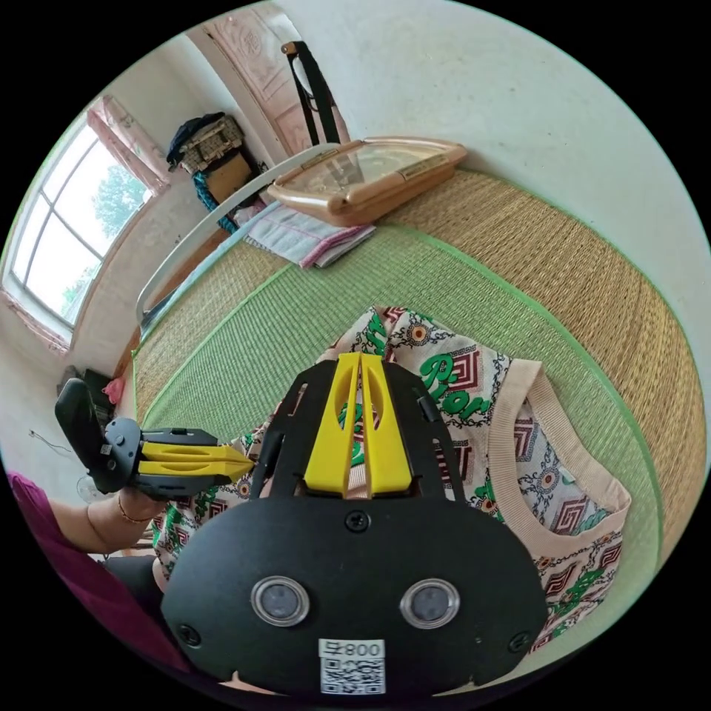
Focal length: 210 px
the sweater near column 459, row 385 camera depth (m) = 0.177
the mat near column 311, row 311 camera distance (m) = 0.282
